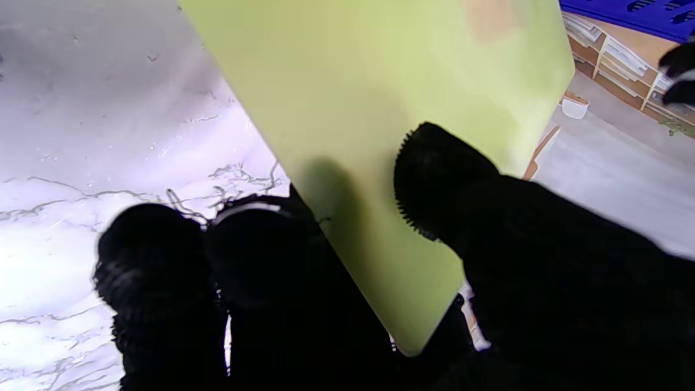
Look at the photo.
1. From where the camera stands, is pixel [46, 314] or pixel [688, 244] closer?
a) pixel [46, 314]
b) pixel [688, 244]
a) pixel [46, 314]
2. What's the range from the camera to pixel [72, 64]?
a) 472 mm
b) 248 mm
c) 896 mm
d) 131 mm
d) 131 mm
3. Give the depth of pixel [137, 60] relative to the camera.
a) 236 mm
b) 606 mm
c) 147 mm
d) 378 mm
c) 147 mm
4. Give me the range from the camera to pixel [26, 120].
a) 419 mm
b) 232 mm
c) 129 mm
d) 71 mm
c) 129 mm
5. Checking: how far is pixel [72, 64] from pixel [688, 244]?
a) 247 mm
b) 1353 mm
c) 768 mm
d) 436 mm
c) 768 mm
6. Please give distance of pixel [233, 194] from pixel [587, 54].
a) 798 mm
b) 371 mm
a) 798 mm
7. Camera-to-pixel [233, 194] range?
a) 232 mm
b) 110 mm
a) 232 mm
